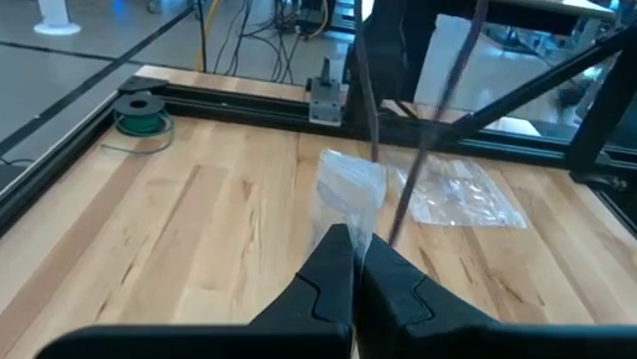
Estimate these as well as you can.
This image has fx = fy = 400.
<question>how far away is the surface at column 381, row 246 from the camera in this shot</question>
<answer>9.1 centimeters.</answer>
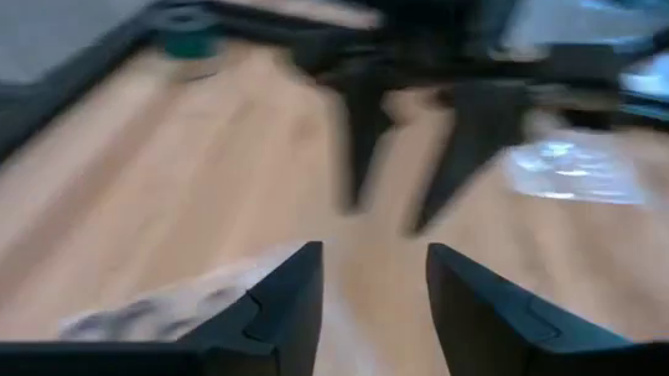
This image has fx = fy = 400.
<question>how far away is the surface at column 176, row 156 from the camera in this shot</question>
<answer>34.2 centimeters.</answer>
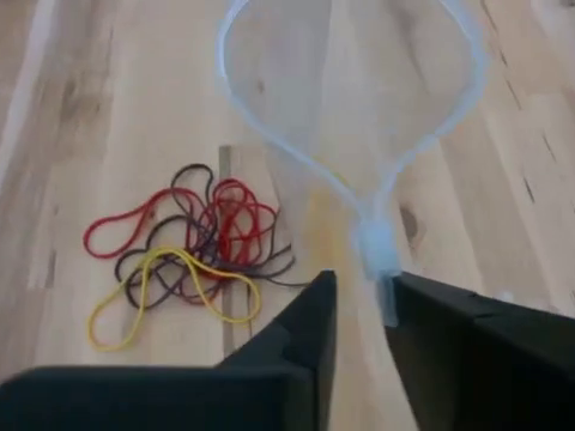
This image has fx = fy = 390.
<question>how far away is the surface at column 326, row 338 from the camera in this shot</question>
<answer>7.2 centimeters.</answer>
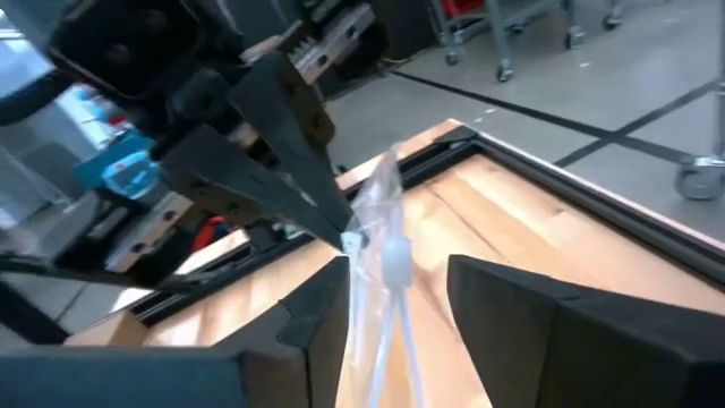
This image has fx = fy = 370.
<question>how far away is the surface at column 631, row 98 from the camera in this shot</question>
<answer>185.0 centimeters.</answer>
